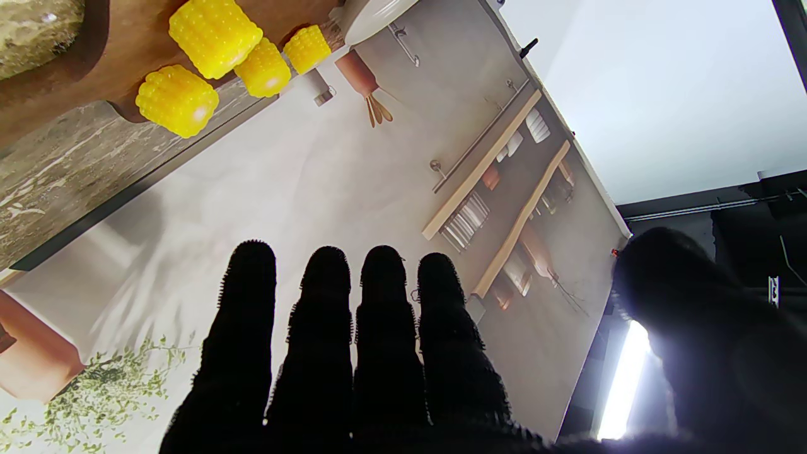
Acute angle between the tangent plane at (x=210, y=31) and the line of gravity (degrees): 17°
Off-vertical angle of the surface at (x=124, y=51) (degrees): 88°
